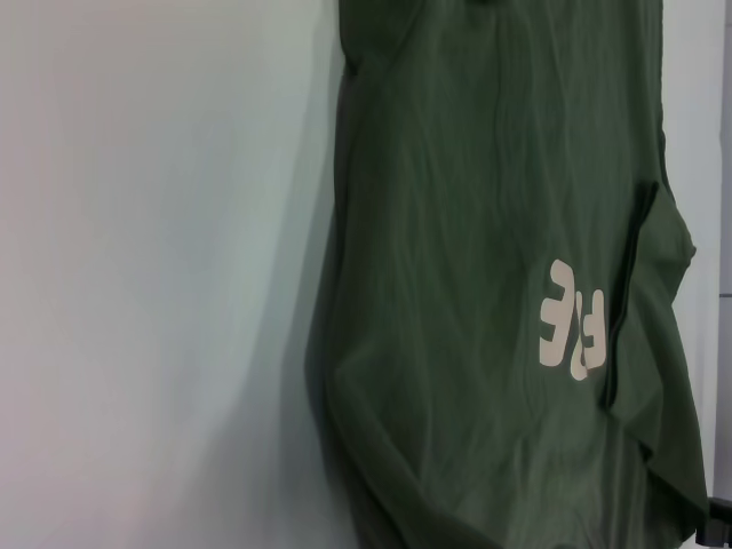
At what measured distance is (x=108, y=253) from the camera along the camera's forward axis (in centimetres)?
14.1

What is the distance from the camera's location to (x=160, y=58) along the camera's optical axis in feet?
0.501

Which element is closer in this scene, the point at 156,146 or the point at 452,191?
the point at 156,146

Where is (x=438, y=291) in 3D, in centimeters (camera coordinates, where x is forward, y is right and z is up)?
(23.5, 2.7, -0.4)

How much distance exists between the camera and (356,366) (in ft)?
0.633

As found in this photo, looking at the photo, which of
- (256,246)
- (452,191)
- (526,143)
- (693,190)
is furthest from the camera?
(693,190)

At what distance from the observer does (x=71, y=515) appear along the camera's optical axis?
0.134 meters

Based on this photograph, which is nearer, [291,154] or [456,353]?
[291,154]

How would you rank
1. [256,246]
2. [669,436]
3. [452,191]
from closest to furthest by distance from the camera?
[256,246] < [452,191] < [669,436]

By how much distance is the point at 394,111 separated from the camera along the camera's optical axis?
0.211m

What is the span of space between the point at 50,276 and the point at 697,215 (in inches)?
29.15

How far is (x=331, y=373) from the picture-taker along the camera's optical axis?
19.1cm

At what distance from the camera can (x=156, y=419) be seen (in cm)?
15.1

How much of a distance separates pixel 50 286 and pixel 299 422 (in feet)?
0.269

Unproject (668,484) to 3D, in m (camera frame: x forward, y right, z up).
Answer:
(0.508, 0.224, -0.149)

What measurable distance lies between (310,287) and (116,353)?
65 mm

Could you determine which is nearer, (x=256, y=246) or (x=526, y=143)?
(x=256, y=246)

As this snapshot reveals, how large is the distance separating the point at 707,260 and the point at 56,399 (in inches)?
31.56

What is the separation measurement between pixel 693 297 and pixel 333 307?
0.623 meters

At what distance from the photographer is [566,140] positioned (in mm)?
364

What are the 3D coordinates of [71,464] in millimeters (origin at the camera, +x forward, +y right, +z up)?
(134, -55, -36)

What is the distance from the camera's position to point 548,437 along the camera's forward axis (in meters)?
0.339

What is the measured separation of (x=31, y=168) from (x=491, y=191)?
185mm
